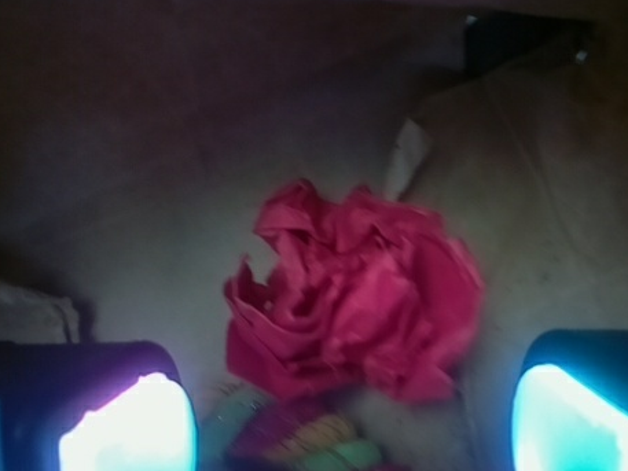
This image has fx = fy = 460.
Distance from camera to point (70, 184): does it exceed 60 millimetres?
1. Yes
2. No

1.

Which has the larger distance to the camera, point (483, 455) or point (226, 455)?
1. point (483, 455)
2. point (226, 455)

1.

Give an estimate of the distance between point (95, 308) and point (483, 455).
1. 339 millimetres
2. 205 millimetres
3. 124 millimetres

3.

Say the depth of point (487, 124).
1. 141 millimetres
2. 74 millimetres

1.

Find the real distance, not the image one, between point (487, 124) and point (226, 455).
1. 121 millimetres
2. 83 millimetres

1.

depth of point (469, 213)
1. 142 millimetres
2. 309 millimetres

1.

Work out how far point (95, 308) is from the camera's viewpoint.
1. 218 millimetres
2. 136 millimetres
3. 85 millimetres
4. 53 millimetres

2.

